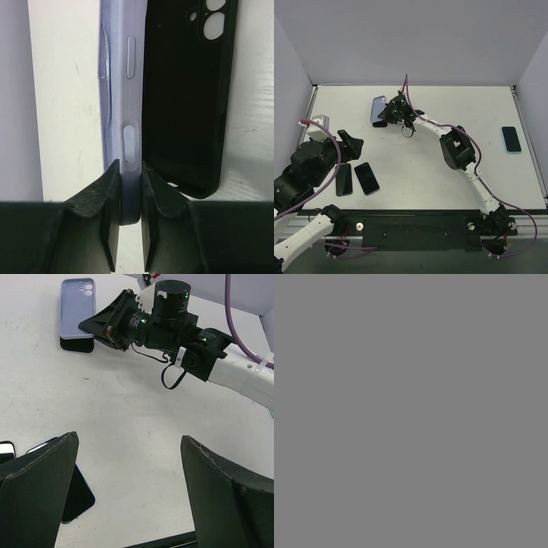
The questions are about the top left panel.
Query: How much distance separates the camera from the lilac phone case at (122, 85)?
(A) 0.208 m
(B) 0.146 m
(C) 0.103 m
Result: (C) 0.103 m
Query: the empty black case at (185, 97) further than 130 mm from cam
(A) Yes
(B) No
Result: (A) Yes
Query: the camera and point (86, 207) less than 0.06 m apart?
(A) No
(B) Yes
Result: (A) No
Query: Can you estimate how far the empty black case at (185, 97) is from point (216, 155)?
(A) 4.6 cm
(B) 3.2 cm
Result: (A) 4.6 cm
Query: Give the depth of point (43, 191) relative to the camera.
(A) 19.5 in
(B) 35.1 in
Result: (A) 19.5 in
